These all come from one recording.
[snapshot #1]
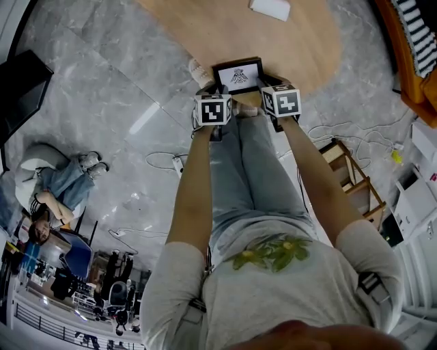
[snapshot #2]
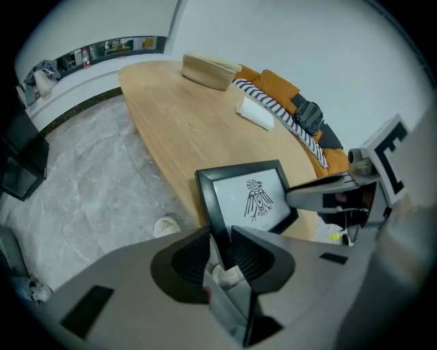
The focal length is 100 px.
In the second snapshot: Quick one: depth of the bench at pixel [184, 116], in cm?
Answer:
Roughly 17.7 cm
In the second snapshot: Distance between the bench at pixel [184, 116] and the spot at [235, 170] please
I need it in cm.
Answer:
Roughly 14.6 cm
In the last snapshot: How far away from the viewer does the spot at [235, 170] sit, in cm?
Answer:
Roughly 12.9 cm
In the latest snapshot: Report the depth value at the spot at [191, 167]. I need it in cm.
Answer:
Roughly 13.6 cm
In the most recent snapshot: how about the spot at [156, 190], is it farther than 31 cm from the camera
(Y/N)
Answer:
Y
